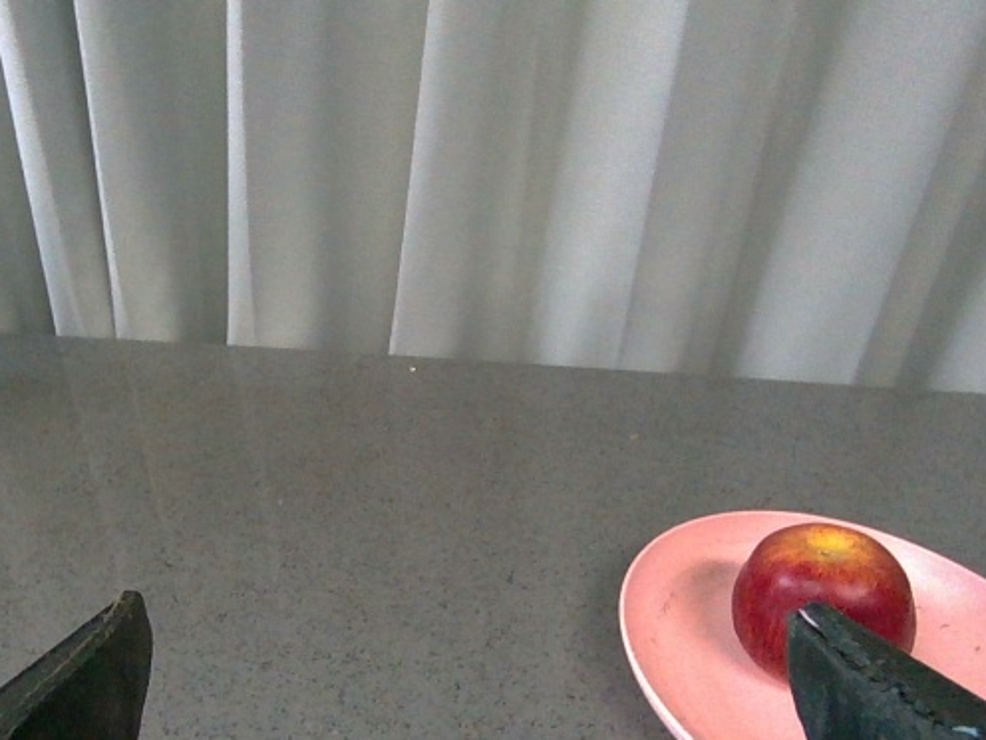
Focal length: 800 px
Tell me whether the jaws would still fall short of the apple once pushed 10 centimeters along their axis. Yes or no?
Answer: yes
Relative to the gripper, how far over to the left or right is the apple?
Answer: 19.2 centimeters to the right
